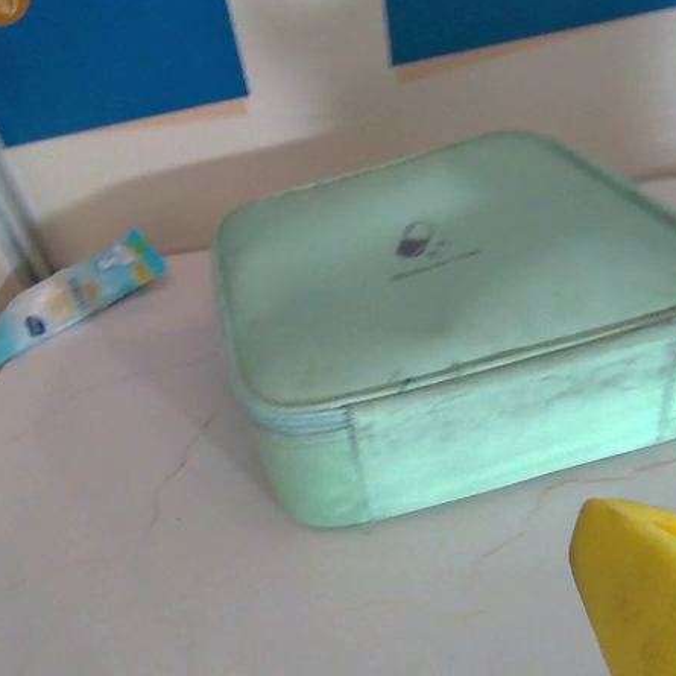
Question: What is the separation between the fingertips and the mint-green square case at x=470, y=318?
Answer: 22.9 centimeters

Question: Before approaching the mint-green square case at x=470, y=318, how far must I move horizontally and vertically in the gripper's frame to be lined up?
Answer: right by 10.1 centimeters, down by 6.0 centimeters

